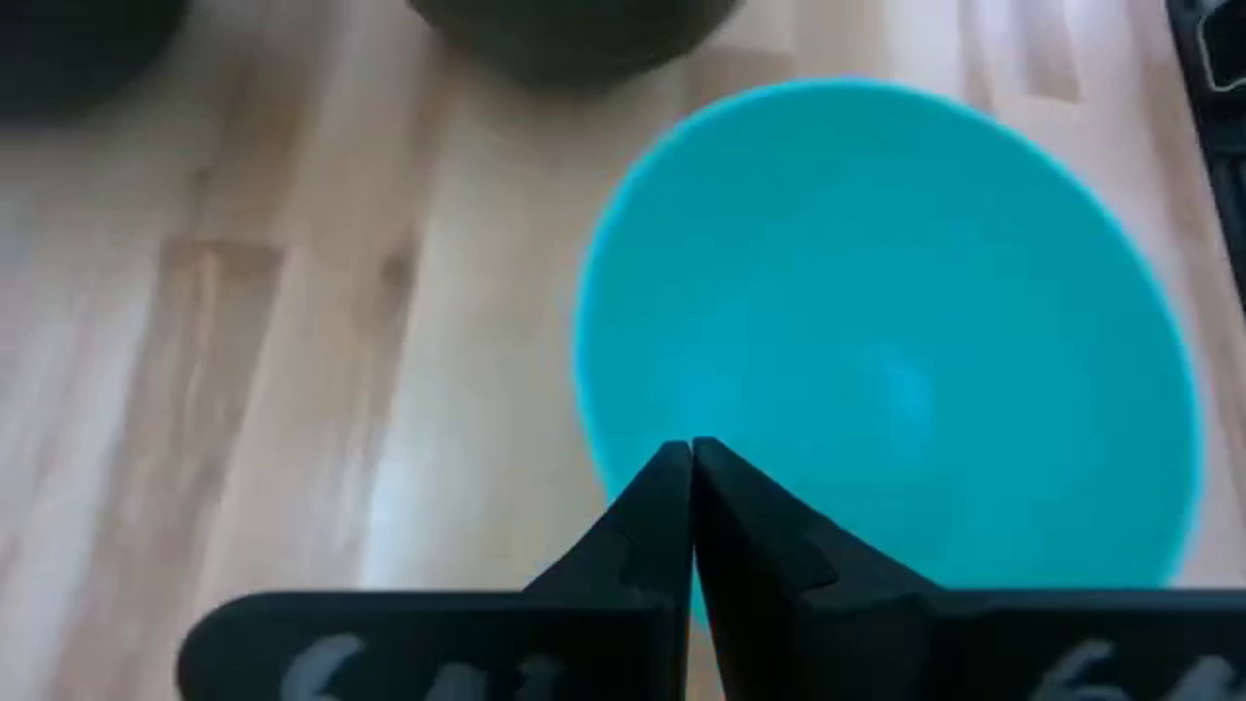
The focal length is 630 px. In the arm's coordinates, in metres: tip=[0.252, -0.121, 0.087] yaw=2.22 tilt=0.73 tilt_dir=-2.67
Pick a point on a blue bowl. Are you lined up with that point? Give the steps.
Blue bowl: at (871, 300)
Where the gripper would land if it went straight down: (615, 526)
Offset right in the image: about 0.081 m
Offset up in the image: about 0.070 m
Image right, in the arm's axes = (cos(yaw), sin(yaw)) = (cos(2.22), sin(2.22)) = (-0.605, 0.797)
Image up, in the arm's axes = (-sin(yaw), cos(yaw)) = (-0.797, -0.605)
Move = offset right * image right + offset up * image up = 0.081 * (-0.605, 0.797) + 0.070 * (-0.797, -0.605) = (-0.105, 0.022) m
New position = tip + move = (0.252, -0.121) + (-0.105, 0.022) = (0.147, -0.099) m
Length of the move = sqrt((-0.105)^2 + 0.022^2) = 0.107 m
Lined up (within 0.02 m)? 0.107 >= 0.02, so no
